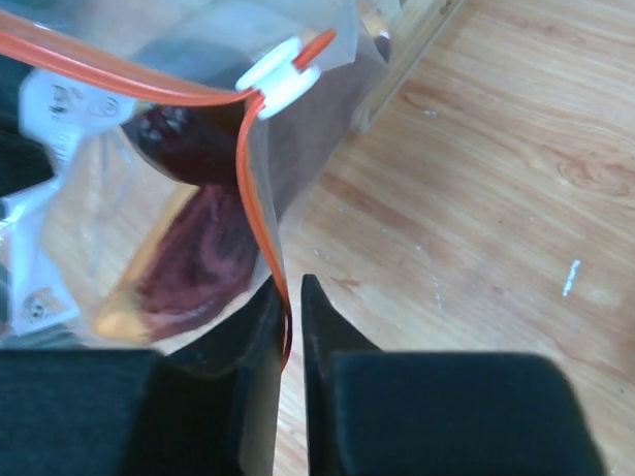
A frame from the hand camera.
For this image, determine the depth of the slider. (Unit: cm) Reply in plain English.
Maybe 12cm.

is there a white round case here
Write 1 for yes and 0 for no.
0

